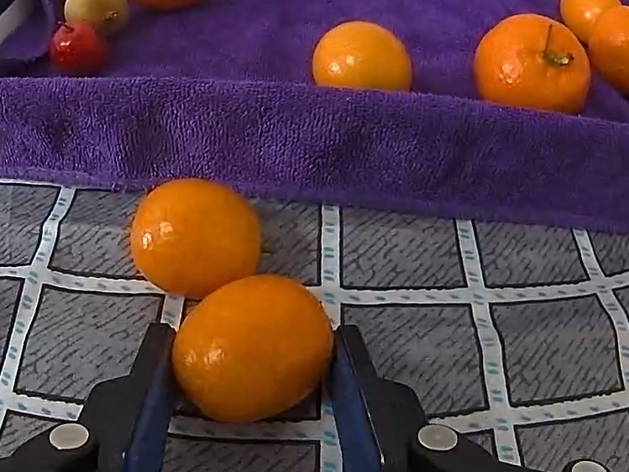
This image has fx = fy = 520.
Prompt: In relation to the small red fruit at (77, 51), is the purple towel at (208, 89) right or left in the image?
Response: Right

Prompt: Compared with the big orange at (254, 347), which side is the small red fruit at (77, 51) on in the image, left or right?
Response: Left

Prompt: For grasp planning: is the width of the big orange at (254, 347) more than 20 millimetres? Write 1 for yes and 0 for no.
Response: 1

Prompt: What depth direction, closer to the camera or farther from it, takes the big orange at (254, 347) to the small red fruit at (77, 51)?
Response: Farther

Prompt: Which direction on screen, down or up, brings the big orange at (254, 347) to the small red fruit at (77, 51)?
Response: Up

